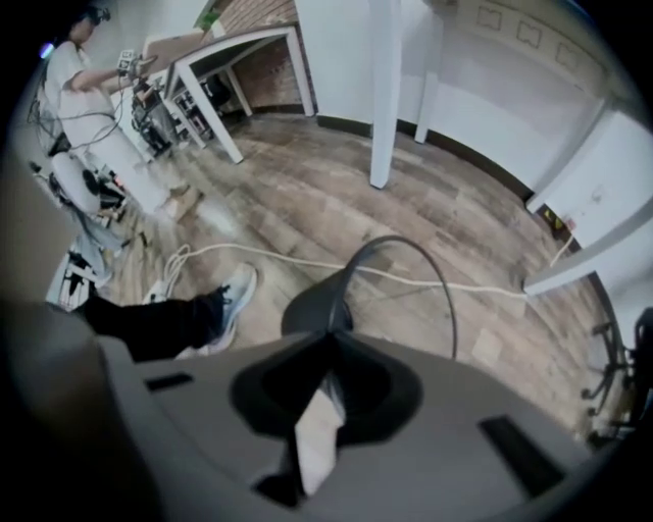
Operator: Work out whether pixel (443, 185) or pixel (264, 301) is the more distant one.
Robot: pixel (443, 185)
Operator: Work out whether pixel (209, 351) or pixel (364, 189) is the more distant one.
Robot: pixel (364, 189)
Operator: Depth estimate for pixel (427, 274), please.
Robot: 42.1 cm
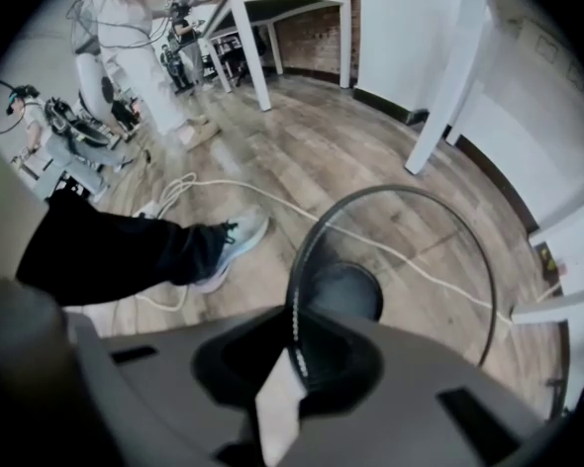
Operator: Work out whether pixel (270, 114) or pixel (178, 323) is the more distant one.
Robot: pixel (270, 114)
Operator: Work out whether pixel (413, 125) or pixel (406, 256) is the more distant one.
Robot: pixel (413, 125)
Operator: Depth estimate for pixel (414, 245), please.
Robot: 35.6 cm
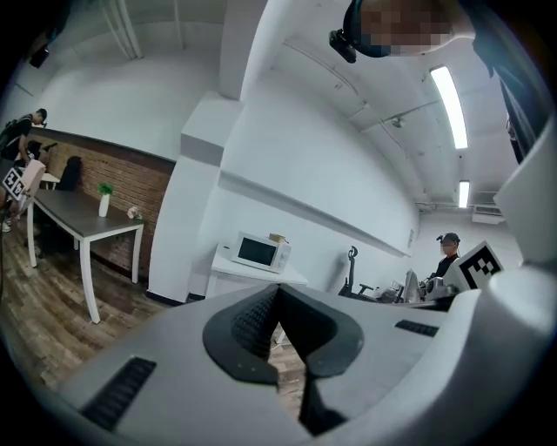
Operator: Work out whether pixel (170, 147) or pixel (318, 255) is the more distant one.
Robot: pixel (318, 255)
Operator: Work out whether pixel (205, 151) or pixel (285, 192) is the more distant one.
Robot: pixel (285, 192)
Operator: Depth estimate for pixel (332, 197), please.
Robot: 163.3 cm
